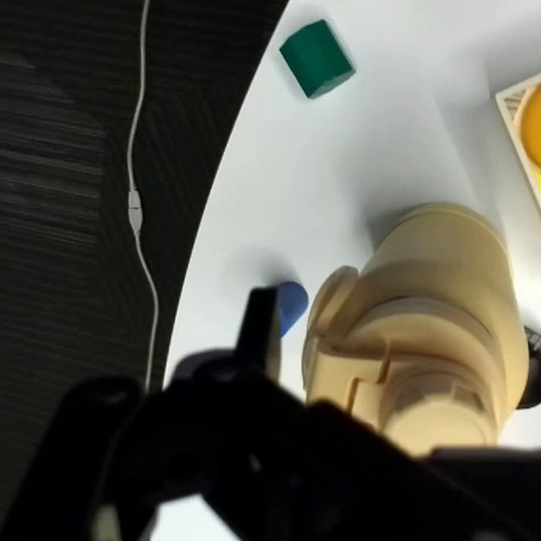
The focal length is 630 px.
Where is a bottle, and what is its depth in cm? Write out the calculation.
Position in the image: (436, 280)
Endpoints: (330, 275), (528, 375)
Size in the image = √((528 - 330)² + (375 - 275)²) = 222 px
Actual size ≈ 9.3 cm
Distance from the camera = focal length · actual size / size in the image = 630 · 9.3 / 222 = 26.4 cm
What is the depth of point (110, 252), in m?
1.518
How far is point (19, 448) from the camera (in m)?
1.701
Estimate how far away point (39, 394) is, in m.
1.652
